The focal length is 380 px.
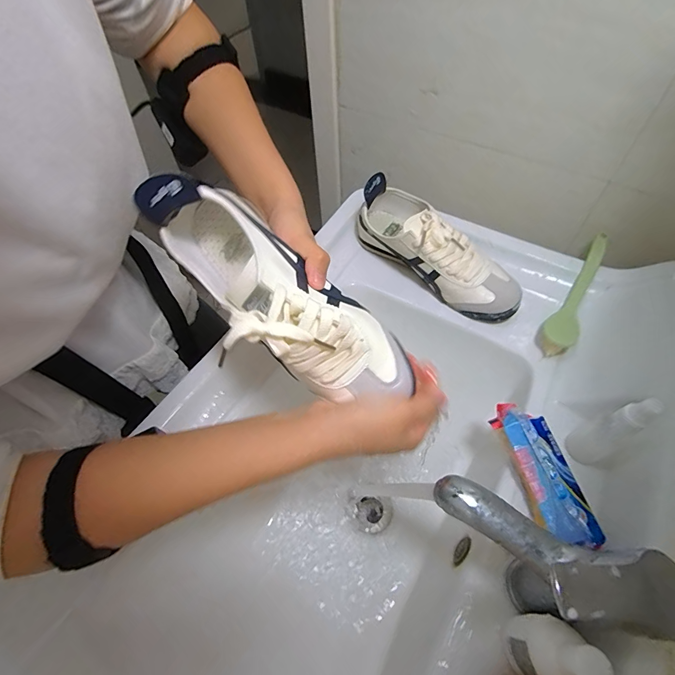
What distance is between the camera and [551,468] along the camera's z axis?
36.0 centimetres

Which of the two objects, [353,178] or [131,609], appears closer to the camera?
[131,609]

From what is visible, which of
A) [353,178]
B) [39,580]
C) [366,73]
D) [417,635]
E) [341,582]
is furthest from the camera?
[353,178]

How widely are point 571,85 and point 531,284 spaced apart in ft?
0.802

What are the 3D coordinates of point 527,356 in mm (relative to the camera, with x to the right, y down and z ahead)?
(244, 25, 482)

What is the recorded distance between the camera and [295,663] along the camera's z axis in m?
0.381

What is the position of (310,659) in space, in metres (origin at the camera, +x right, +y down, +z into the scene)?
(-0.028, 0.333, 0.387)

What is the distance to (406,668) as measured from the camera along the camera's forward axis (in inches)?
15.10

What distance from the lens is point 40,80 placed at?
0.212 m

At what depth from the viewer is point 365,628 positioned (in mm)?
417

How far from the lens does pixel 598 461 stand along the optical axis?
393mm

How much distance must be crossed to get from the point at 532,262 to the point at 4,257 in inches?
22.34

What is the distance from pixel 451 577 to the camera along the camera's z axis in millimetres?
436

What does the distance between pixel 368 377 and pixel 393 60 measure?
0.508m

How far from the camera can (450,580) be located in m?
0.435

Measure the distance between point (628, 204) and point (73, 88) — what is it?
0.628 meters

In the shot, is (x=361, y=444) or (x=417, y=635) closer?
(x=361, y=444)

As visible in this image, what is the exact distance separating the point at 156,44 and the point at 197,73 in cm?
4.6

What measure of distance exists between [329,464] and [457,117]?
0.543 metres

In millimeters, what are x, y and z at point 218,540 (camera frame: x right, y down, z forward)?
(-144, 248, 457)

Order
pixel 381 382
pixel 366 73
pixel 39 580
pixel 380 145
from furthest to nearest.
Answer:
1. pixel 380 145
2. pixel 366 73
3. pixel 39 580
4. pixel 381 382

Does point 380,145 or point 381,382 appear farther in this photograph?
point 380,145

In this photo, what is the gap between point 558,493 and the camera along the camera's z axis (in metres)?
0.348
